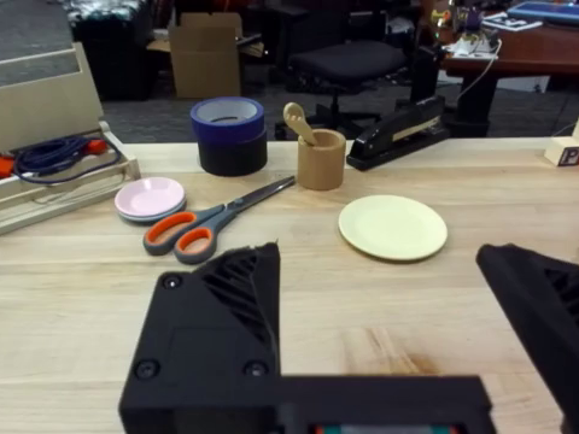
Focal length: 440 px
How wide must the gripper open to fit around the small wooden holder at (322,157)? Reply in plain English.
Around 56 millimetres across.

please estimate depth for the black stapler at (410,130)
Reply in plain English.
Roughly 621 millimetres.

Give the depth of the small wooden holder at (322,157) relative to the camera. Reply in plain English.
Roughly 521 millimetres from the viewpoint.

